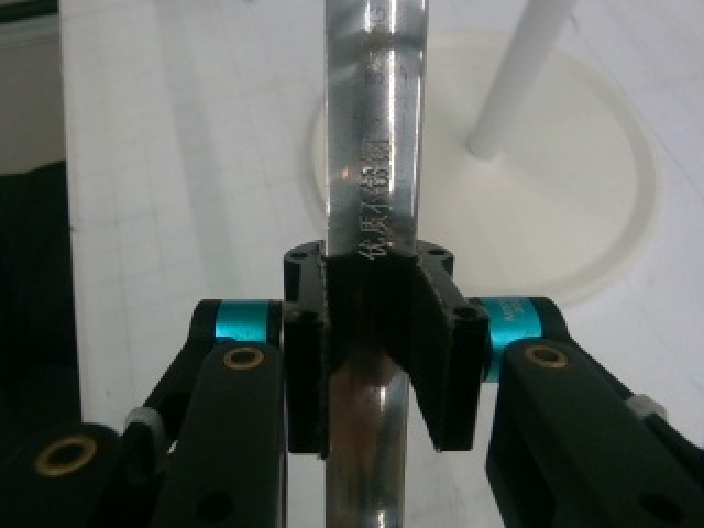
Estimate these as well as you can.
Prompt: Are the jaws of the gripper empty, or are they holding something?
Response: The jaws are holding a shiny metal object.

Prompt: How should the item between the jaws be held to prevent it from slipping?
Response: Firmly and evenly, with both jaws.

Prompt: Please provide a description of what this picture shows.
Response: A black gripper with teal fittings holds a long, shiny metal piece engraved with Chinese characters above a white surface, on which a round white disc with a white rod stands.

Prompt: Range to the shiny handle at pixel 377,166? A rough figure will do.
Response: 9 centimeters or so.

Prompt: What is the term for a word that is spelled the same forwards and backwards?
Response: Such a word is called a palindrome.

